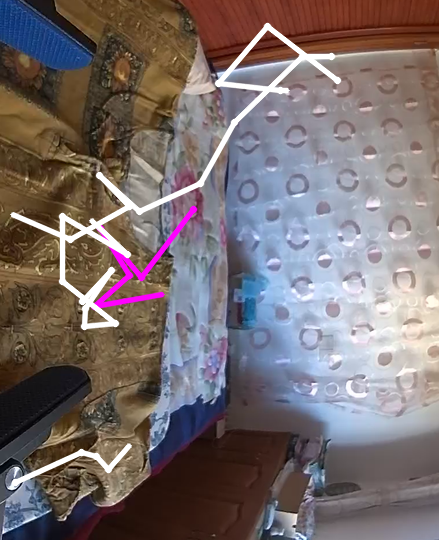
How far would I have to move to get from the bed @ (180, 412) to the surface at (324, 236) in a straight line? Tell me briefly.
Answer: Approximately 1.37 m.
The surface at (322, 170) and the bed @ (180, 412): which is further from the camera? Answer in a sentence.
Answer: The surface at (322, 170) is further away.
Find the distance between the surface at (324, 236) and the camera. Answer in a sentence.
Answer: Its depth is about 2.05 m.
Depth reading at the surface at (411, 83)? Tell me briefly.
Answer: Looks like 1.82 m.
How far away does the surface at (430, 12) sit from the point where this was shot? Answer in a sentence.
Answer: The surface at (430, 12) sits about 0.89 m away.
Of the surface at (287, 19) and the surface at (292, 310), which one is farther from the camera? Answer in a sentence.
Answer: My answer is the surface at (292, 310).
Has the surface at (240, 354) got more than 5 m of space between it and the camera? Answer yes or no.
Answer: no
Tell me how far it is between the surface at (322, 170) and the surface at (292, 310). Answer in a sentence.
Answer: I get 0.86 m.
